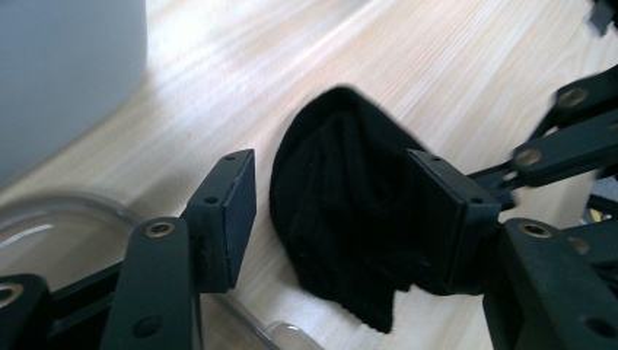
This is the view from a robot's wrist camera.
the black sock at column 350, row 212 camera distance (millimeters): 118
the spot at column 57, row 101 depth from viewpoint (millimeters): 91
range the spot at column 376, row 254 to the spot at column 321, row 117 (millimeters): 64
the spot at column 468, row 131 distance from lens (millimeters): 193
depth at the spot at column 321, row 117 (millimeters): 143
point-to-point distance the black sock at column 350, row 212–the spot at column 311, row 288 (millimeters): 38
